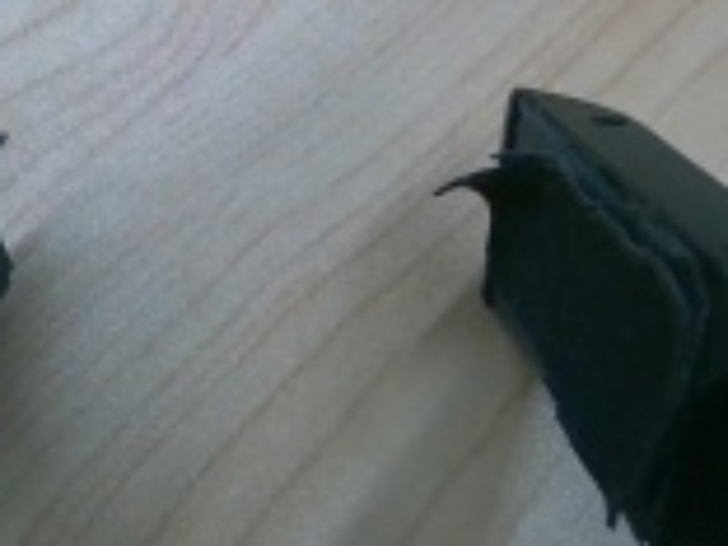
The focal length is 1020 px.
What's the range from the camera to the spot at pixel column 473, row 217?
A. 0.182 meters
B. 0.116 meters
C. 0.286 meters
B
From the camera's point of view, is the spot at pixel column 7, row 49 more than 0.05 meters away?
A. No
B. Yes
B
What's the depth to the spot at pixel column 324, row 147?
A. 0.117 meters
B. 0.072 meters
A
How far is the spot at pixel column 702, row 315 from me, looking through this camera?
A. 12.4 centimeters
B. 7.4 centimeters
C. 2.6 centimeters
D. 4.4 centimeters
B
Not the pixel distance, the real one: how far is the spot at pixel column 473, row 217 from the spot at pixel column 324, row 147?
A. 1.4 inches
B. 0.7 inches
B
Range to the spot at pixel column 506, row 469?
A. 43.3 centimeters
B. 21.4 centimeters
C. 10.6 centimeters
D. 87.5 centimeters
C
